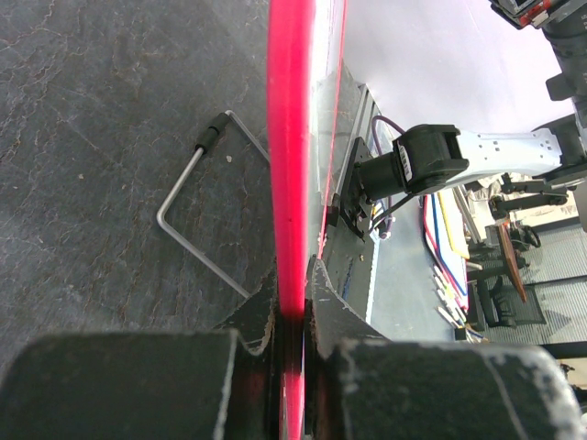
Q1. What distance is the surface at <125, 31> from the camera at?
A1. approximately 26.4 cm

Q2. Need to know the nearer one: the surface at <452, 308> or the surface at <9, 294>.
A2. the surface at <9, 294>

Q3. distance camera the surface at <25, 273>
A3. approximately 17.3 cm

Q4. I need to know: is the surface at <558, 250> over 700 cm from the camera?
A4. no

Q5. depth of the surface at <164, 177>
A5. approximately 25.9 cm

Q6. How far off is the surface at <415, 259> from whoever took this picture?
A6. approximately 71.2 cm

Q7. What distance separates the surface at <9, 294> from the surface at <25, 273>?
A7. approximately 1.2 cm

